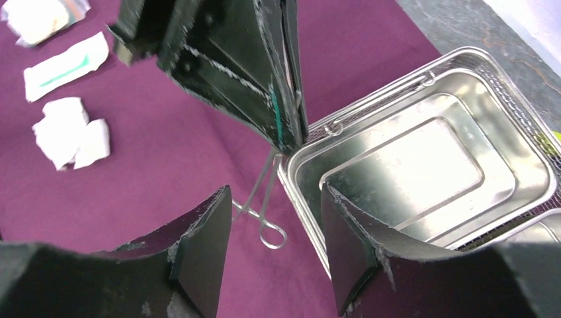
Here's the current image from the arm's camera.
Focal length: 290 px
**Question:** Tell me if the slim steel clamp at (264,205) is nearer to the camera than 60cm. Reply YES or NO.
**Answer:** YES

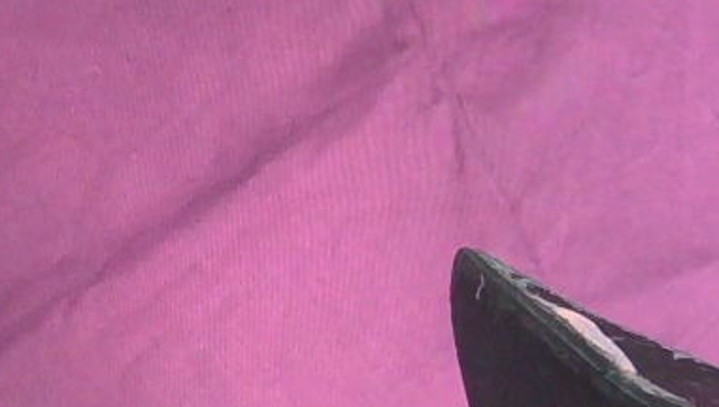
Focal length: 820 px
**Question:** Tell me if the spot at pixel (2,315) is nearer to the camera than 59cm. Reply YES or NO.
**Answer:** YES

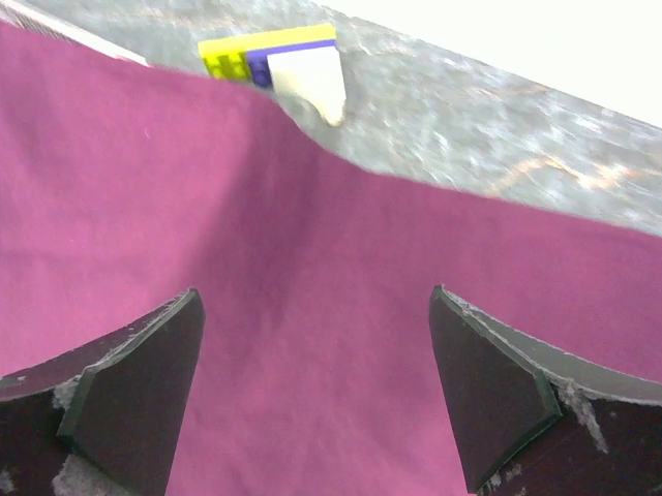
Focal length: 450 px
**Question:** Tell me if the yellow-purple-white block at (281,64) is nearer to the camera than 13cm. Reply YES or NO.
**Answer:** NO

